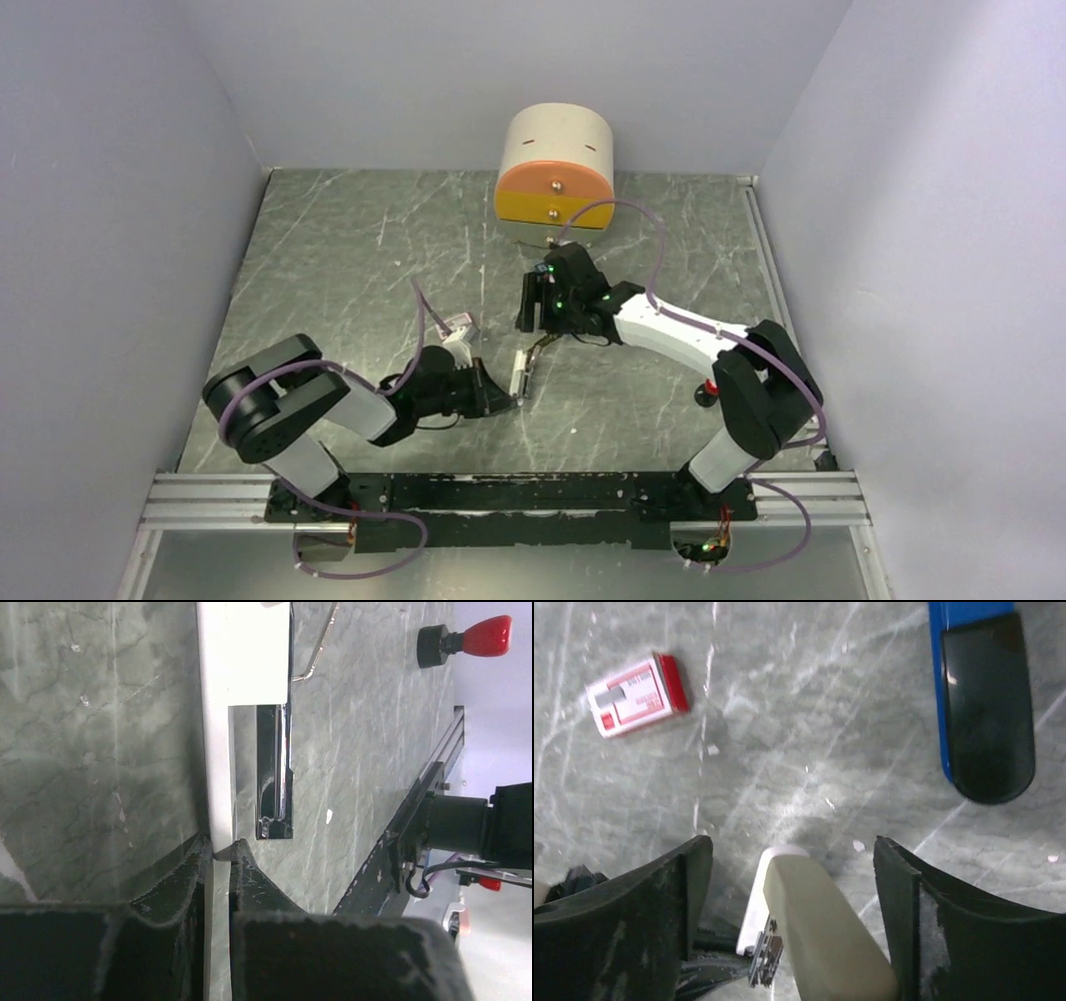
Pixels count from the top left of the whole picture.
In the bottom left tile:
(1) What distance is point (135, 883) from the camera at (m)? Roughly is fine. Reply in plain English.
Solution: The distance between the lens and point (135, 883) is 0.13 m.
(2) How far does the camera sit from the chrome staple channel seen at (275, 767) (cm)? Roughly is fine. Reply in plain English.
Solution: In this image, the depth of the chrome staple channel seen at (275, 767) is roughly 13 cm.
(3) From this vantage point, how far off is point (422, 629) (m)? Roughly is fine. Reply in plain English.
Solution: The depth of point (422, 629) is 0.38 m.
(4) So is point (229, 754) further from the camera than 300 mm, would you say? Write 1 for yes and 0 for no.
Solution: 0
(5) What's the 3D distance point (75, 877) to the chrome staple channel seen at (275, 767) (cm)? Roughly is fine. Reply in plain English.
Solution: The segment joining point (75, 877) and the chrome staple channel seen at (275, 767) has a length of 8 cm.
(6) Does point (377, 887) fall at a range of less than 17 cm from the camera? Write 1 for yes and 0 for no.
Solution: 0
